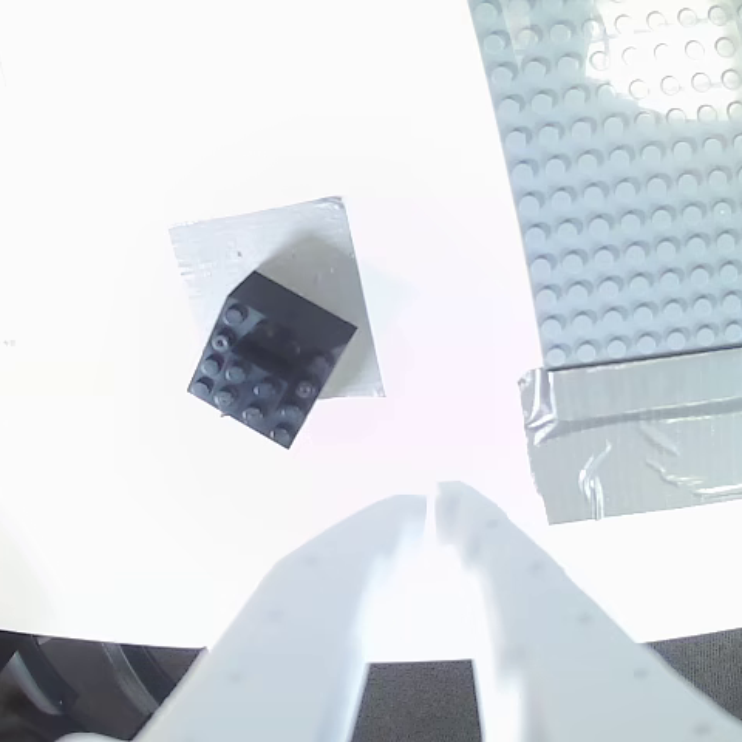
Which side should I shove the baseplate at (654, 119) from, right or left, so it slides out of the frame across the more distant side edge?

Right

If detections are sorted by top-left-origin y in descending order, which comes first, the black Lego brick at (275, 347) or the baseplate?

The black Lego brick

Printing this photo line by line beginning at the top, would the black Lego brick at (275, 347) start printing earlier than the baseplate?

No

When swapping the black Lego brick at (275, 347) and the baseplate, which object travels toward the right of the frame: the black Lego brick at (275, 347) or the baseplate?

The black Lego brick

